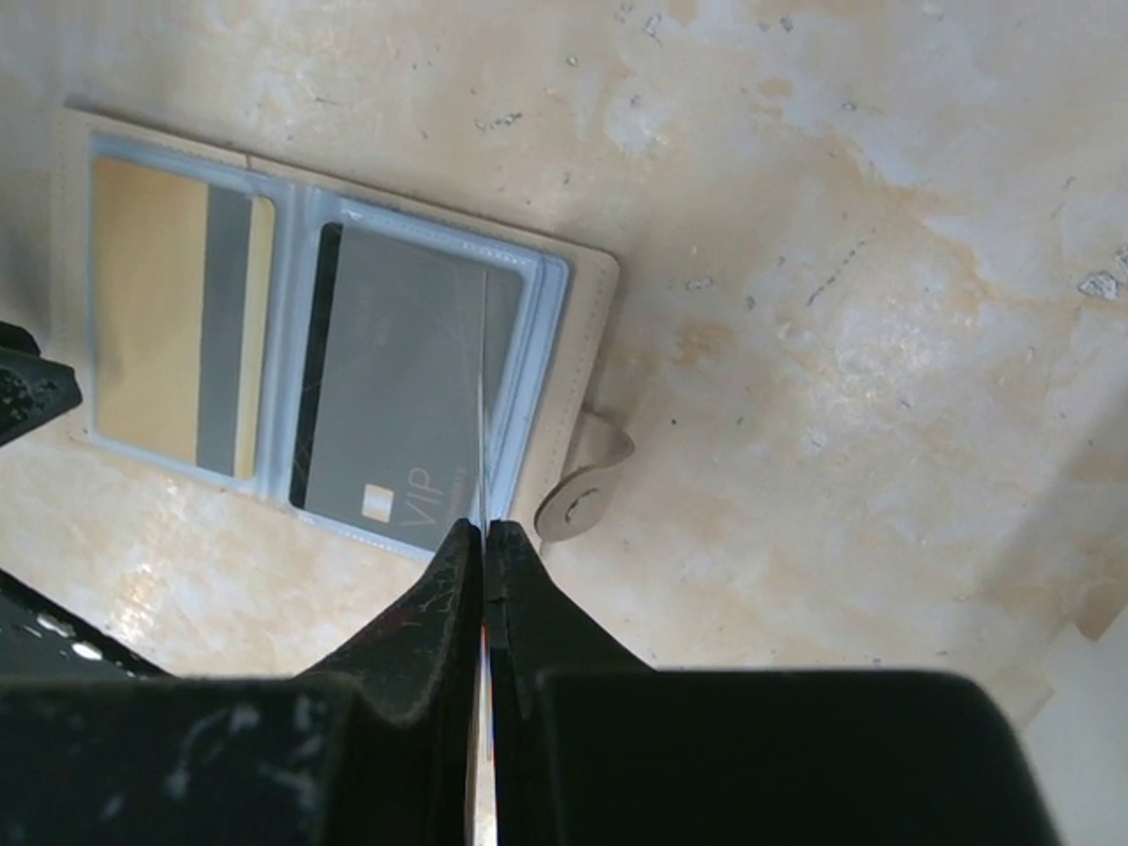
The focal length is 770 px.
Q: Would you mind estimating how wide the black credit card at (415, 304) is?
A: approx. 5.5 cm
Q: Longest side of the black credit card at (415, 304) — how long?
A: approx. 8.4 cm
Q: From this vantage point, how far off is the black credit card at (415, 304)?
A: approx. 20.0 cm
